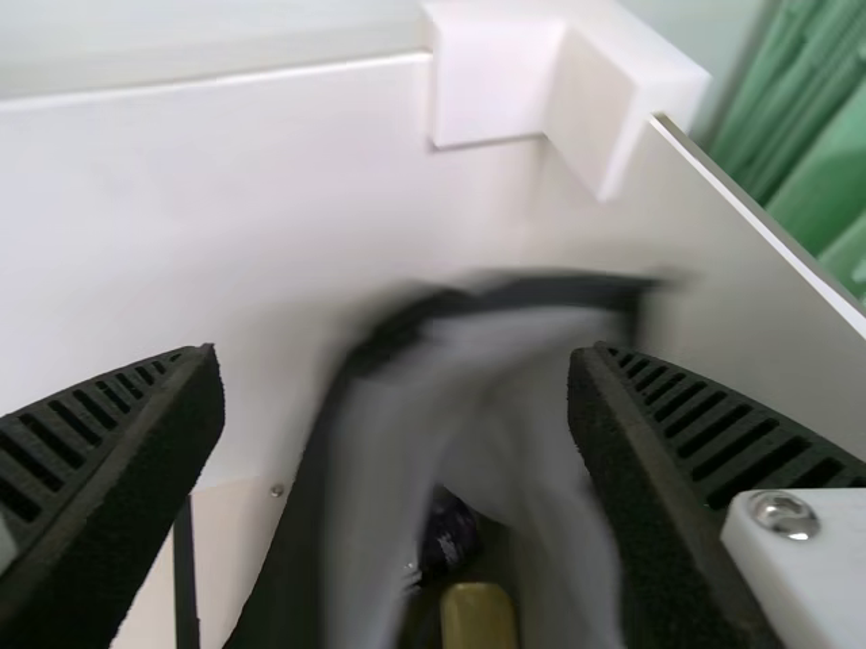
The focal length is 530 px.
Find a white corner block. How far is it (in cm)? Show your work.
Position in the image: (494, 50)
Edges: (433, 74), (556, 68)
Size in the image = √((556 - 433)² + (74 - 68)²) = 123 px
Actual size ≈ 5.8 cm
Distance from the camera = focal length × actual size / size in the image = 530 × 5.8 / 123 = 25.0 cm
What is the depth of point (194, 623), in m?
0.453
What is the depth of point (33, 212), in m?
0.254
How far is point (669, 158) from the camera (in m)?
0.206
